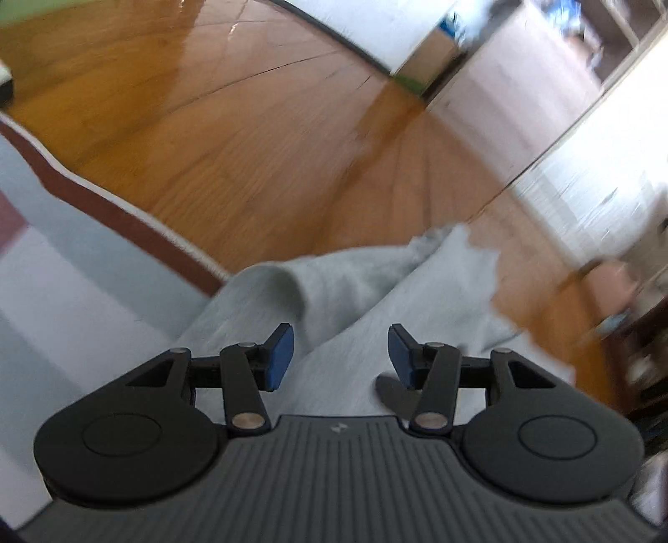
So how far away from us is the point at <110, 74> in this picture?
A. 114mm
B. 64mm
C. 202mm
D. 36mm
C
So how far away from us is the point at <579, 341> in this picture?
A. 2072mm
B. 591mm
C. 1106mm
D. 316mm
B
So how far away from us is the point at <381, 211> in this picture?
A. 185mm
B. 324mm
B
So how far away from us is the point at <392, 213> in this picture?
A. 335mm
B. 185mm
A
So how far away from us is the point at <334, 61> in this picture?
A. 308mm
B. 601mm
B
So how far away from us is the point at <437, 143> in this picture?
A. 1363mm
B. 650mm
B
